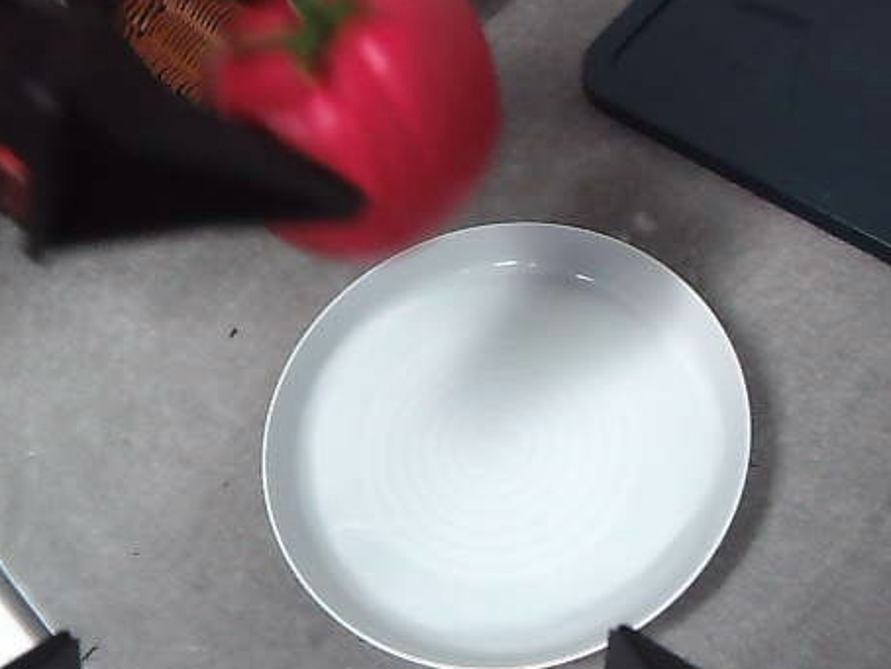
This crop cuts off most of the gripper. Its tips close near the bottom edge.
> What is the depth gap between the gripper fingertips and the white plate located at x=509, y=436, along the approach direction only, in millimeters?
224mm
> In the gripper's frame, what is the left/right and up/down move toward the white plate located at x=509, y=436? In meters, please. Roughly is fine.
right 0.07m and down 0.05m
